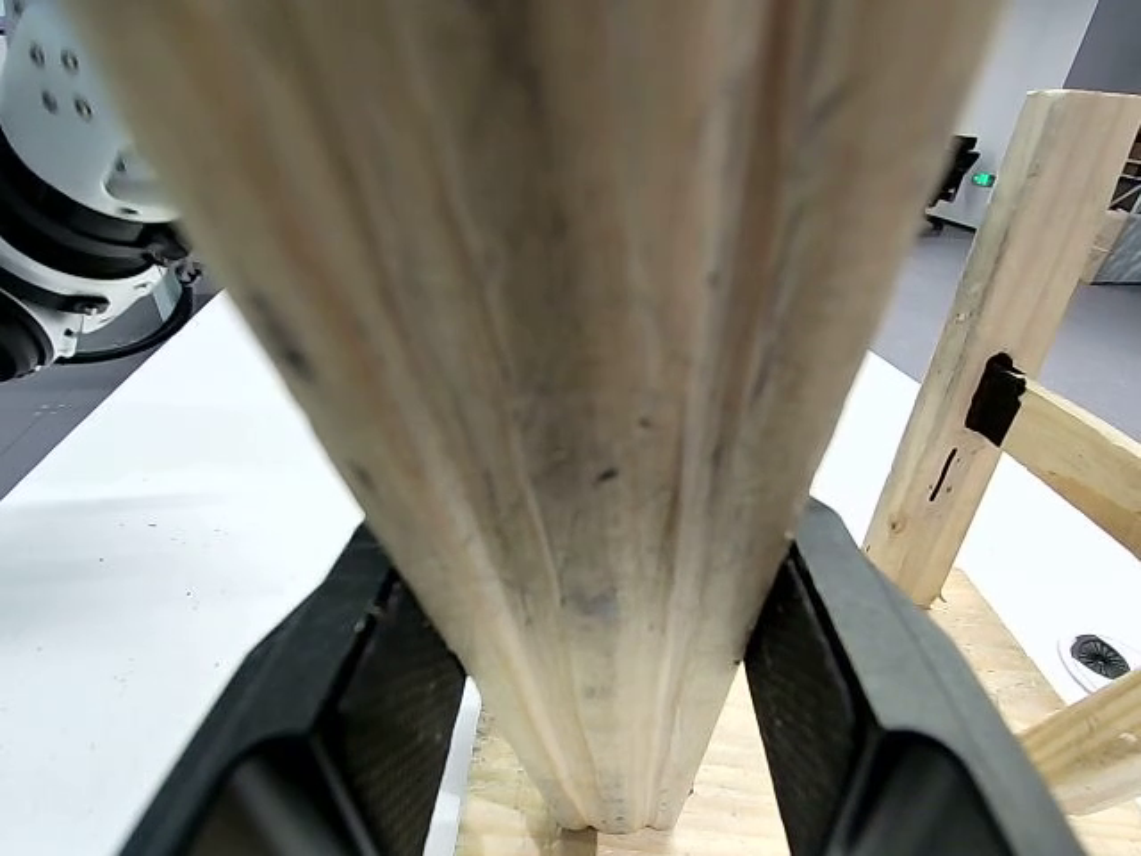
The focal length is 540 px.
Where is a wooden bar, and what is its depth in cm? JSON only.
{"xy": [1072, 141], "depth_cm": 15.6}
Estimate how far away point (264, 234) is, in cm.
3.6
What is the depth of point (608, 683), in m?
0.074
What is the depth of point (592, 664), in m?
0.070
